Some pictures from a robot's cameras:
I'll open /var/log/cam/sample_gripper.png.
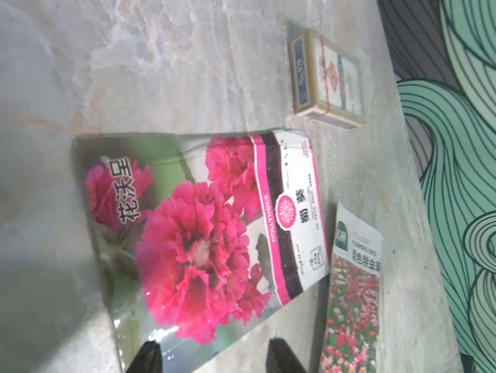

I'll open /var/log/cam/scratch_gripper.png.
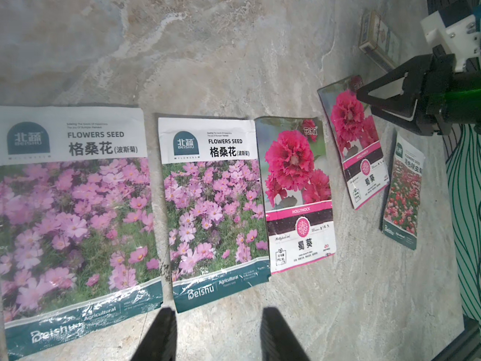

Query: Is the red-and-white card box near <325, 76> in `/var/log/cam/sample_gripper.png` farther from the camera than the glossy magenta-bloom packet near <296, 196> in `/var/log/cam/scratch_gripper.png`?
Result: Nope.
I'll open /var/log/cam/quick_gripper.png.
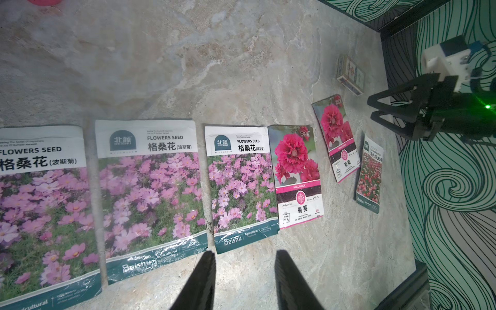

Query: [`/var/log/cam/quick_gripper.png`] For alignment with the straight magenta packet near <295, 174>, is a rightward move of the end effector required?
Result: Yep.
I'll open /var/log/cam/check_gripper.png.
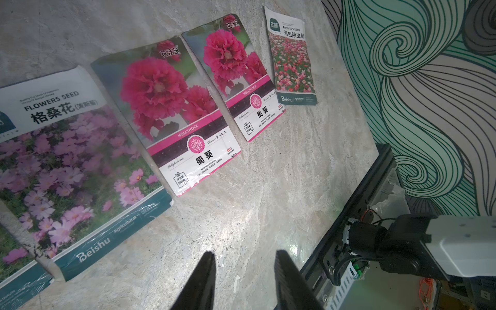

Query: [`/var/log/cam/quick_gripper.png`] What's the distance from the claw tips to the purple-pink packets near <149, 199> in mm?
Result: Around 168 mm.
